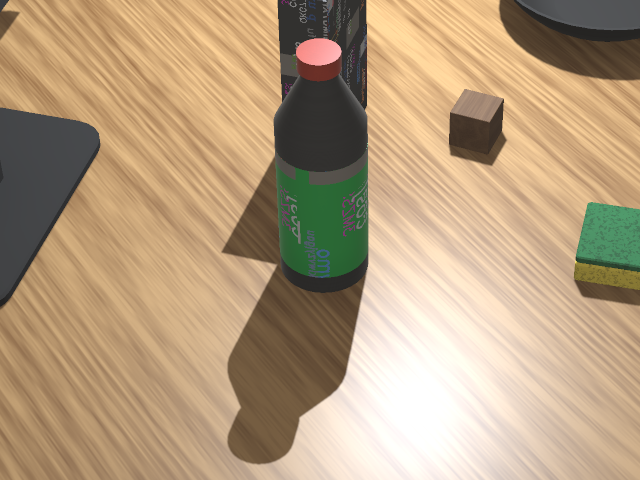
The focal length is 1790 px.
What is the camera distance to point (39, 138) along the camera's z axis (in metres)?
1.41

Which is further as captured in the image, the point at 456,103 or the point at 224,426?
the point at 456,103

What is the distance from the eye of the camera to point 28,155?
54.75 inches

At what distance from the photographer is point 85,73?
1484mm

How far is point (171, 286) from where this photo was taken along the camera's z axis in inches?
50.88

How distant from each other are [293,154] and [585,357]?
0.24 metres

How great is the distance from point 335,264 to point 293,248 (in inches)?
1.25

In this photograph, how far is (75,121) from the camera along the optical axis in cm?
142.1

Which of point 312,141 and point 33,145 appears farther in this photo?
point 33,145

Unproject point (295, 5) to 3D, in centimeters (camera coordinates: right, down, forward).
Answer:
(-1.8, -16.8, 128.0)

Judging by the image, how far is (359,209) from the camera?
4.093ft

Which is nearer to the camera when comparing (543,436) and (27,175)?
(543,436)

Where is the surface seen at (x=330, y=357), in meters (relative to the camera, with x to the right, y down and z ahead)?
(0.007, 0.081, 1.236)

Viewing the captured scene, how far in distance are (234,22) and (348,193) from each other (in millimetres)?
355

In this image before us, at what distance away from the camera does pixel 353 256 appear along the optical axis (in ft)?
4.17

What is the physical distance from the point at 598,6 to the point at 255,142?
33.6 cm

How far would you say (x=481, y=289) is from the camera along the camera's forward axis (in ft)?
4.21
